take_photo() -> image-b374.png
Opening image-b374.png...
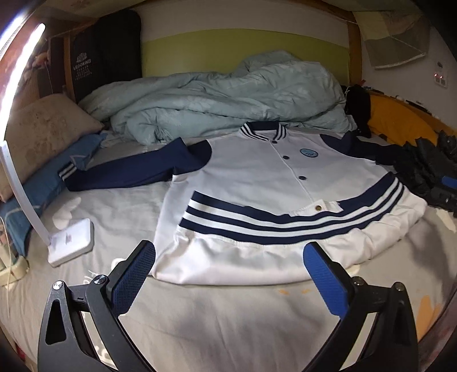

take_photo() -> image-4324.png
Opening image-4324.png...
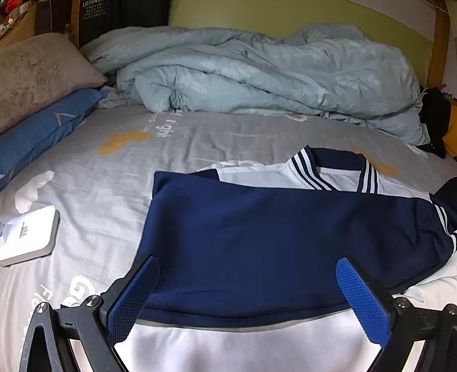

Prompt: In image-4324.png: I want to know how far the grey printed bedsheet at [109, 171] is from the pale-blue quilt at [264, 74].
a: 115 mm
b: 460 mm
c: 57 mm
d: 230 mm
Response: b

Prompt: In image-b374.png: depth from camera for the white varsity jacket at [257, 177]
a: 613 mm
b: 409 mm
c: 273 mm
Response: b

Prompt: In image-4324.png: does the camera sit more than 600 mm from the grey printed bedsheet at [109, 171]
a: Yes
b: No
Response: b

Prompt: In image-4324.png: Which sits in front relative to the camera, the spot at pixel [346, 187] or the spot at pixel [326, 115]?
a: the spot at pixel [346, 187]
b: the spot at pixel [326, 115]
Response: a

